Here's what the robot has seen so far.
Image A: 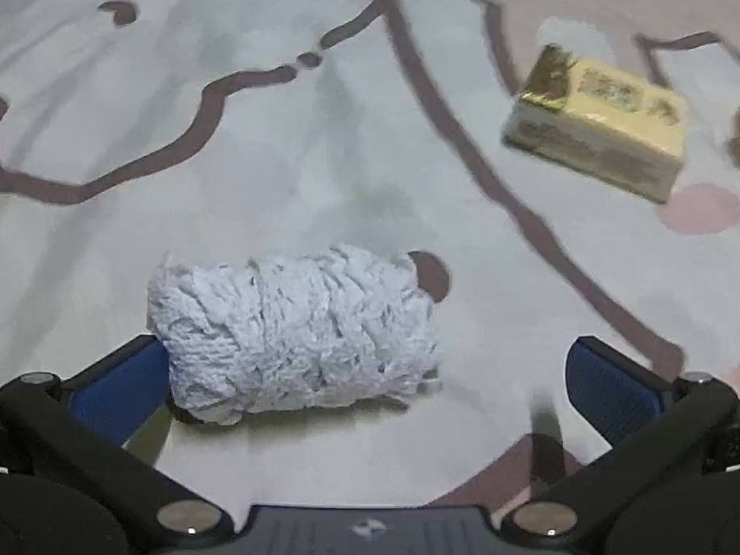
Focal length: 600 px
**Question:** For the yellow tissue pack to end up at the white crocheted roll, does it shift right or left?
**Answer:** left

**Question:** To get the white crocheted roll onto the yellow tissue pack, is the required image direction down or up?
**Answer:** up

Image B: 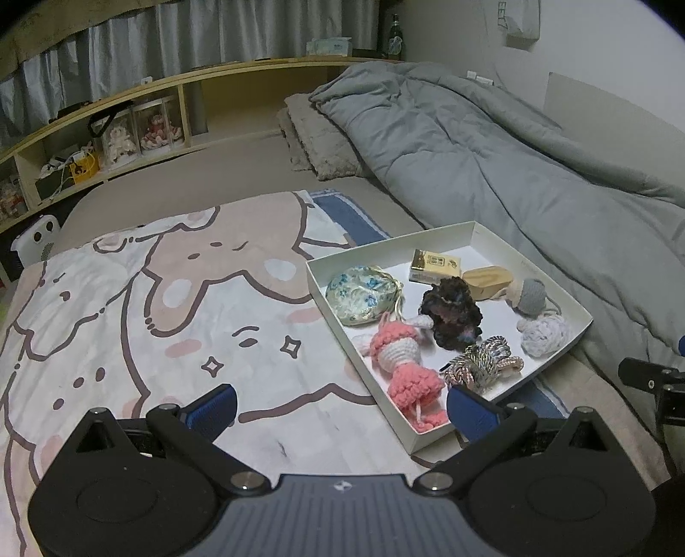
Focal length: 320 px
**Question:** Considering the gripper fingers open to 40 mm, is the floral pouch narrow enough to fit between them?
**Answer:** no

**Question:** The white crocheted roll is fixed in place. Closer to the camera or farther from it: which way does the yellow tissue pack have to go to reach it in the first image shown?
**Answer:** closer

